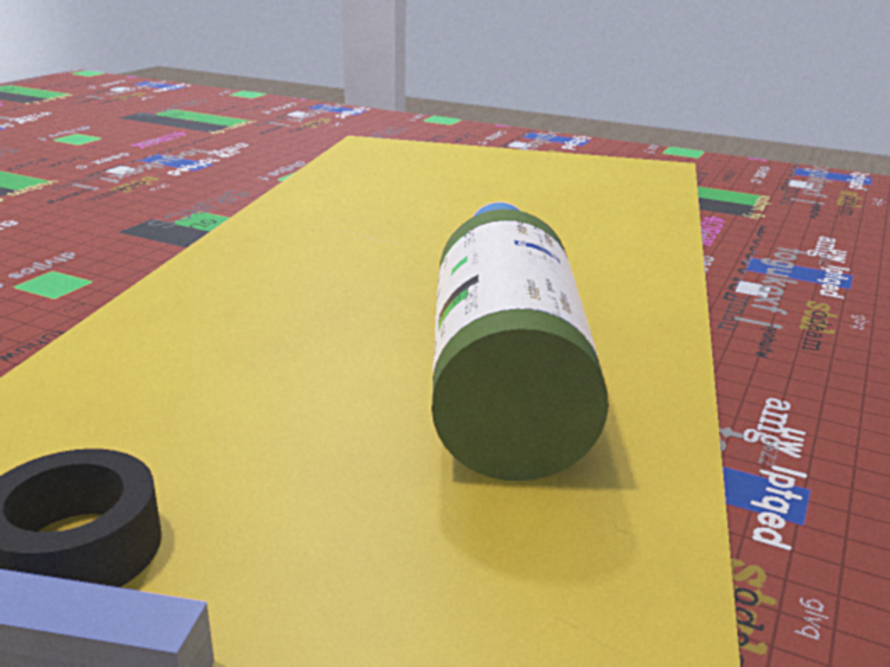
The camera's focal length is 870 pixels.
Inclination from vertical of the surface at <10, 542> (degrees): 89°
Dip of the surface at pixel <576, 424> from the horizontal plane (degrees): 90°
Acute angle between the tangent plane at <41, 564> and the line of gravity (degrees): 0°
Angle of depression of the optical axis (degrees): 26°
